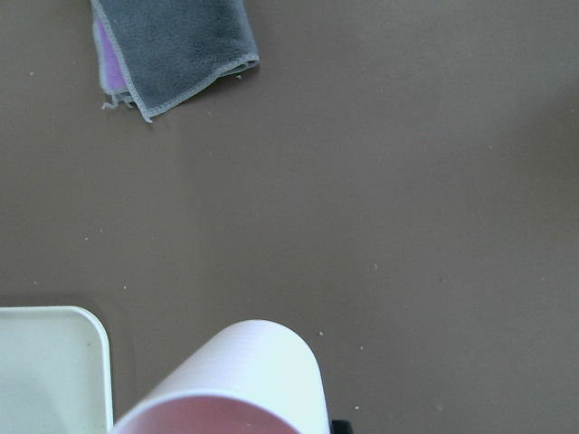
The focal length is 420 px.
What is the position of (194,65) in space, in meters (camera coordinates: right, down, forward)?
(-0.075, -0.117, 0.327)

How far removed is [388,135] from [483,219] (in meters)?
0.091

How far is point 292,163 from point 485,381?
21.2 cm

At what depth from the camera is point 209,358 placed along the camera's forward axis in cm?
18.2

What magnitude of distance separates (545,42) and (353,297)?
0.227 meters

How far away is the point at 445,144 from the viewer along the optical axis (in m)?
0.305

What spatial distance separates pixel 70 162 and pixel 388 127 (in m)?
0.265

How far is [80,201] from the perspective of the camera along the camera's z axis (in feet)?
1.161

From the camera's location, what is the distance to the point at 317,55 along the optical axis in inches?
12.64

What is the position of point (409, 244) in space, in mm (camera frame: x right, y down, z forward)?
(87, 21, 308)

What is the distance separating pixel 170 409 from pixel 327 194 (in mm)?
184

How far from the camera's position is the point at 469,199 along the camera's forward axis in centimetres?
30.1

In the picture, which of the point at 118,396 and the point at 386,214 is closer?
the point at 386,214

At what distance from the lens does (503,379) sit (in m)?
0.296

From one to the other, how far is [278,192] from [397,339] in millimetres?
142

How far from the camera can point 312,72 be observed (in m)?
0.321

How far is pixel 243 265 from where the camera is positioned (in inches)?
12.97

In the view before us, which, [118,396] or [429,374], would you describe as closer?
[429,374]

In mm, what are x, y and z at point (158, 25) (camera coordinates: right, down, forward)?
(-105, -152, 333)

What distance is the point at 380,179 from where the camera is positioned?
0.312 metres

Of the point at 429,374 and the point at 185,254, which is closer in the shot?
the point at 429,374
